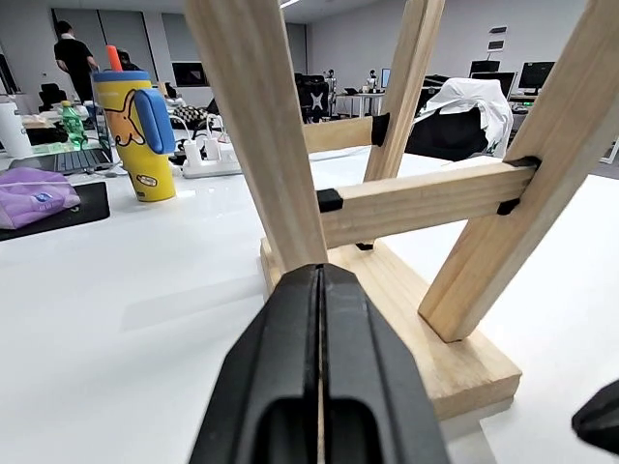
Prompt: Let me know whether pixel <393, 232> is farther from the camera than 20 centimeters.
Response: no

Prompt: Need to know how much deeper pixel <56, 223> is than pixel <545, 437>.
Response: It's 29.7 centimeters deeper.

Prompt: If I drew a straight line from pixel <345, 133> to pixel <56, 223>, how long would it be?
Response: About 48.4 centimeters, straight-line.

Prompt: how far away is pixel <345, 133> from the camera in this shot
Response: 25.2 centimeters.

